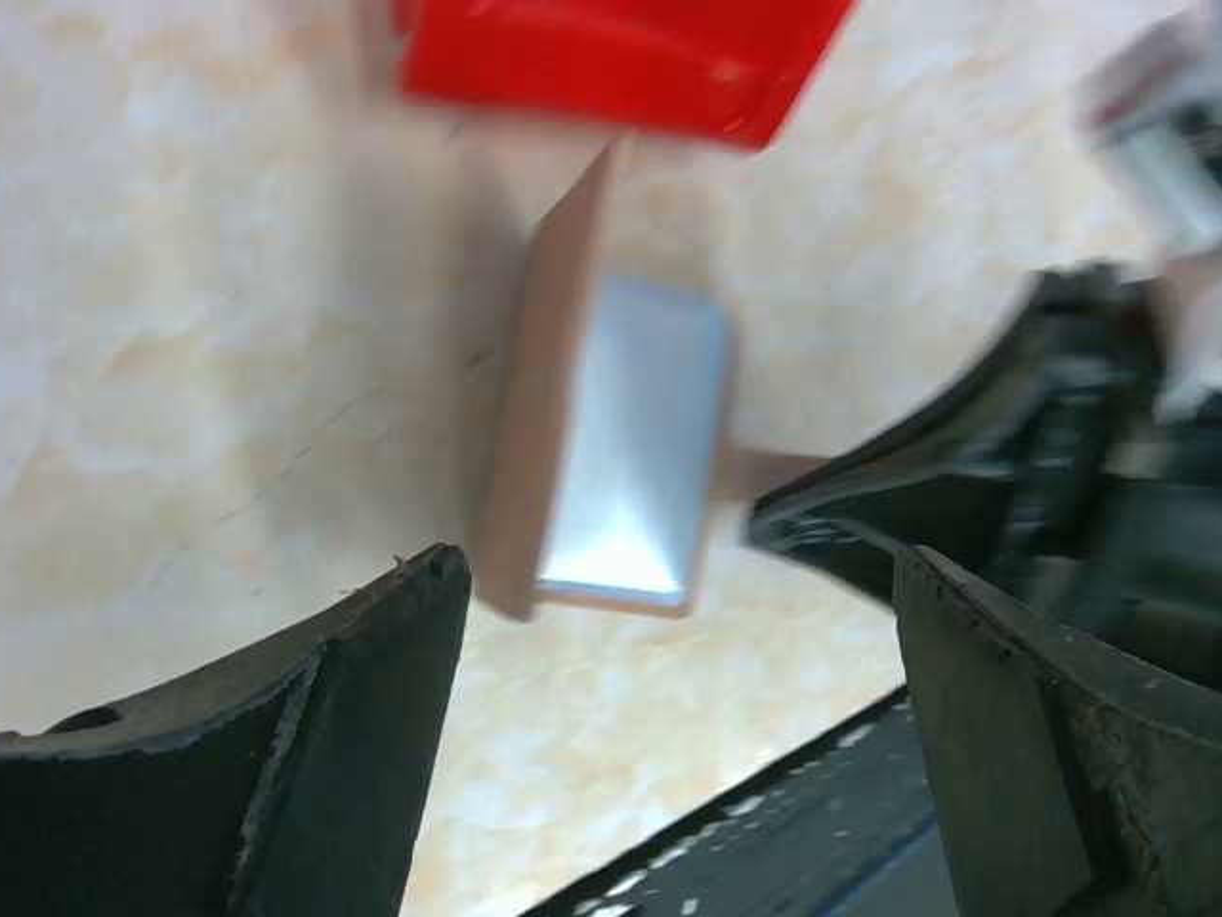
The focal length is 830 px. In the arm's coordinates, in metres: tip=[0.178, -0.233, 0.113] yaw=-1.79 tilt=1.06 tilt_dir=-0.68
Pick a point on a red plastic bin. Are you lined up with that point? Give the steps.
Red plastic bin: pixel (694, 67)
Going straight down, the gripper lands at: (449, 535)
Offset right in the picture ~ 0.049 m
Offset up in the picture ~ 0.129 m
Picture right, in the arm's axes = (cos(yaw), sin(yaw)) = (cos(-1.79), sin(-1.79)) = (-0.217, -0.976)
Picture up, in the arm's axes = (-sin(yaw), cos(yaw)) = (0.976, -0.217)
Move = offset right * picture right + offset up * picture up = 0.049 * (-0.217, -0.976) + 0.129 * (0.976, -0.217) = (0.115, -0.076) m
New position = tip + move = (0.178, -0.233) + (0.115, -0.076) = (0.293, -0.309) m
Distance to move = sqrt(0.115**2 + (-0.076)**2) = 0.138 m
Lined up (within 0.02 m)? 0.138 >= 0.02, so no
